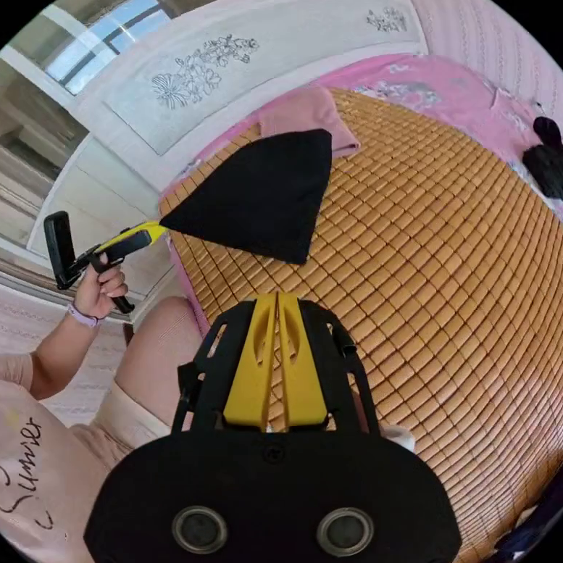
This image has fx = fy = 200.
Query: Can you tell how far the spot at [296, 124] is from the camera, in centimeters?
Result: 35.3 centimeters
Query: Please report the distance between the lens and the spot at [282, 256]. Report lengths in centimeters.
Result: 26.9 centimeters
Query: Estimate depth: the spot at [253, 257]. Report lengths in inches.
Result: 11.5 inches
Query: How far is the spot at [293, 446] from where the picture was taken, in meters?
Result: 0.043 meters
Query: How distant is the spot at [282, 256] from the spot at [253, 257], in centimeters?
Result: 4.8 centimeters
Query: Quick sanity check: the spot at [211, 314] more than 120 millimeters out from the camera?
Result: Yes
